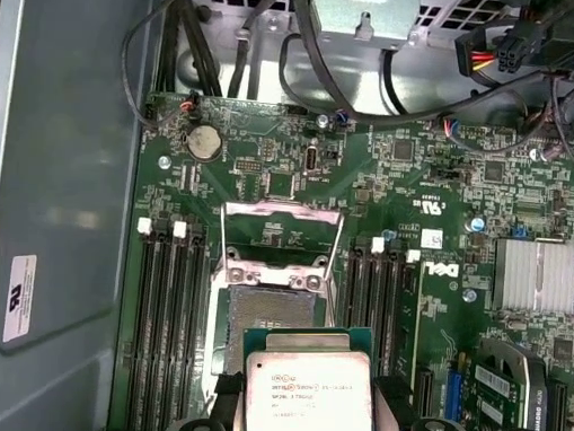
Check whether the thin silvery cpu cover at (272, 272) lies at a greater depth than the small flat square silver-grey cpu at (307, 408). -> Yes
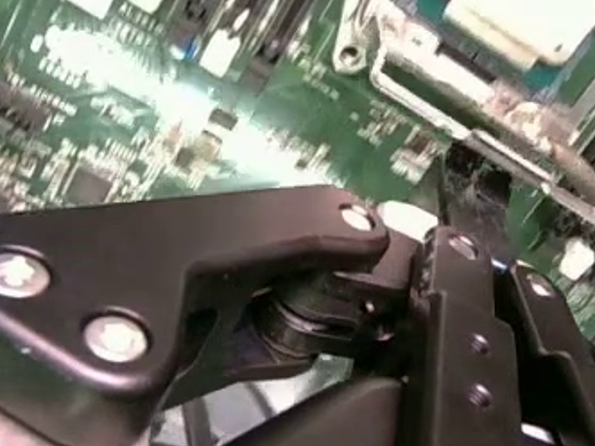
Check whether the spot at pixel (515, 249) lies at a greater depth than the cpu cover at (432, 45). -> Yes
